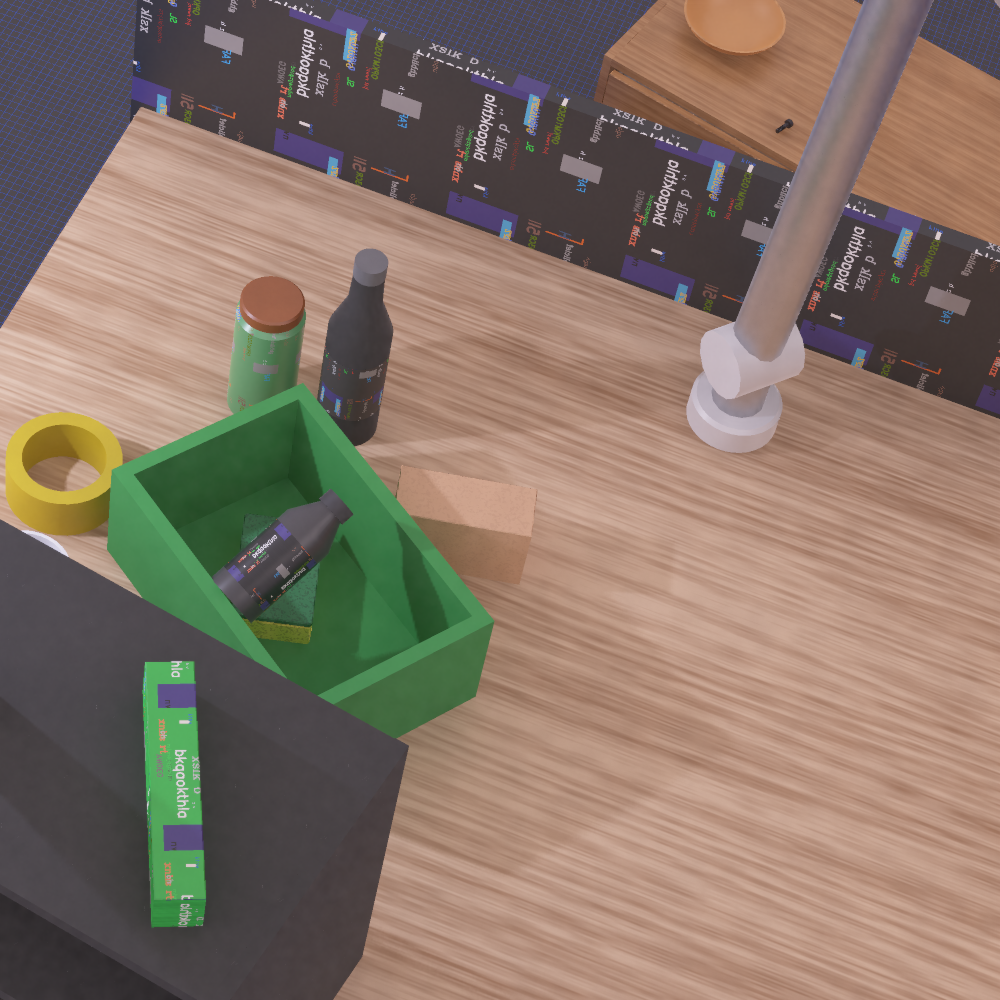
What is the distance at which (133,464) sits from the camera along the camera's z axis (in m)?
2.522

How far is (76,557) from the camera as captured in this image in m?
2.600

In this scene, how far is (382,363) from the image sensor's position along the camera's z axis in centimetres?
263.8

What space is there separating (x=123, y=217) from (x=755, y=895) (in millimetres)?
930

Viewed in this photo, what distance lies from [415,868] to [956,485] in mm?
698

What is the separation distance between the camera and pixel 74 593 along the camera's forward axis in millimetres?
2177

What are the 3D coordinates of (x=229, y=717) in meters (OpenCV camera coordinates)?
(-0.200, 0.161, 2.131)

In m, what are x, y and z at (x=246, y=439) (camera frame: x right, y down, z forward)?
(-0.227, -0.054, 2.588)

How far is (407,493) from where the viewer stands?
260.1 cm

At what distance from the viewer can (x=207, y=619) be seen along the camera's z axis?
2.471m

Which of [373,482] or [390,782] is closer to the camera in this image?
[390,782]

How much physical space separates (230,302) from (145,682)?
780 millimetres

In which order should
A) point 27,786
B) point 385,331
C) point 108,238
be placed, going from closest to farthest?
1. point 27,786
2. point 385,331
3. point 108,238

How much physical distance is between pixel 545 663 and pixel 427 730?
13.3 cm

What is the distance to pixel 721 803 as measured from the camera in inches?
100.08

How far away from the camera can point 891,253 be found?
2.740m

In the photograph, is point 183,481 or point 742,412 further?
point 742,412
